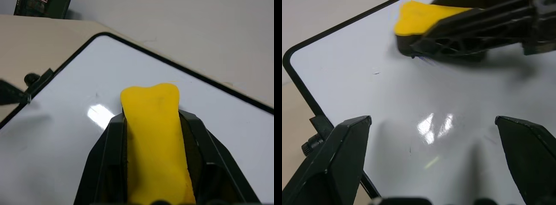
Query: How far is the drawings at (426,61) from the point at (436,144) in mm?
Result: 65
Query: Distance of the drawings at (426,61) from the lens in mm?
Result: 146
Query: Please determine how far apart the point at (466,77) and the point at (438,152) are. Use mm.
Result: 59
